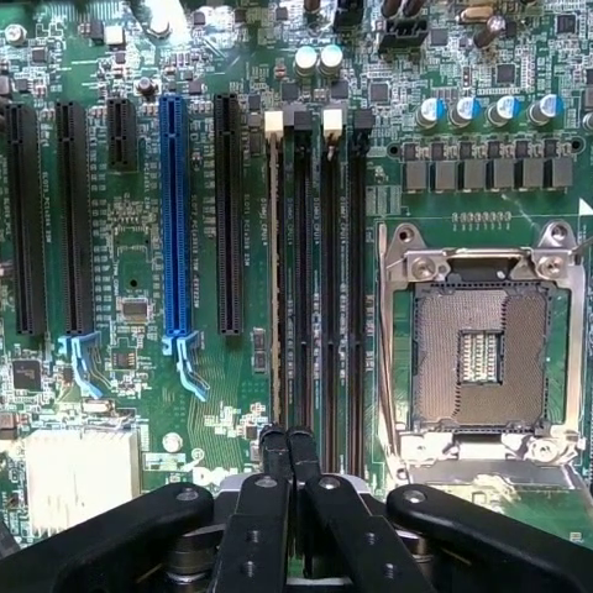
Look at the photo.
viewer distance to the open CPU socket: 18.6 centimetres
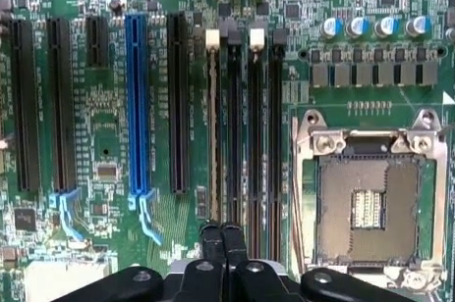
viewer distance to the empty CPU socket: 19.6 centimetres
